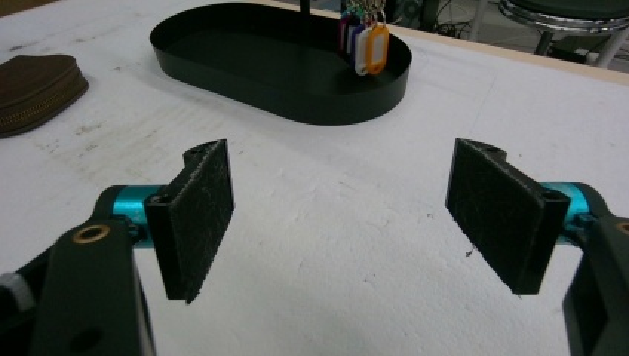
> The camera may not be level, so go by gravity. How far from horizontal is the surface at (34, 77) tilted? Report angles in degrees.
1
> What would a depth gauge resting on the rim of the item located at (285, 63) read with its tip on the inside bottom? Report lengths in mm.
28
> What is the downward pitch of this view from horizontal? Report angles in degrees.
46
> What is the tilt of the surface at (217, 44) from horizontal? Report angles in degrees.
1
